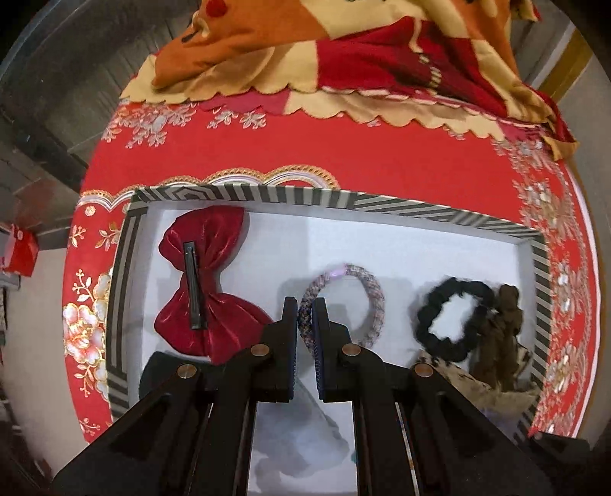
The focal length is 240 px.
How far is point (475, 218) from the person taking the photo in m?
0.13

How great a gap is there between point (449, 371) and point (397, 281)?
7.2cm

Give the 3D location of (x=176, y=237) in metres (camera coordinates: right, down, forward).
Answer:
(-0.084, -0.008, 0.141)

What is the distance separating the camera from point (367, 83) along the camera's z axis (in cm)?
19.0

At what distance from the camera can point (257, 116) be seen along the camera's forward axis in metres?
0.19

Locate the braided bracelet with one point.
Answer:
(367,294)

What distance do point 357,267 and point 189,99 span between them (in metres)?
0.24

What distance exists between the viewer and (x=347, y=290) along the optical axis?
14.7 cm

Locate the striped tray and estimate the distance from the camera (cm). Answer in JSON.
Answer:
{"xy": [343, 198], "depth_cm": 13.2}

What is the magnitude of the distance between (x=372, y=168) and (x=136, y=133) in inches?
9.83

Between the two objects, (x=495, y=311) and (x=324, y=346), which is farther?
(x=495, y=311)

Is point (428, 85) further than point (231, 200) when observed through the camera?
Yes

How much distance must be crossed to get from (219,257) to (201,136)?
0.412ft

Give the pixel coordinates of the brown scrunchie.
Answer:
(503, 332)

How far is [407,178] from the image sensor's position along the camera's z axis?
0.17m

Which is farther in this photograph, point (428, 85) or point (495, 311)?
point (428, 85)

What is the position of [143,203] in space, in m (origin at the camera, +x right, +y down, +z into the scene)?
(-0.115, -0.033, 0.140)

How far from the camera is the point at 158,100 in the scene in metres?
0.20

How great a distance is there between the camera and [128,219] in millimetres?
127

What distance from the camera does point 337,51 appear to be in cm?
17.3
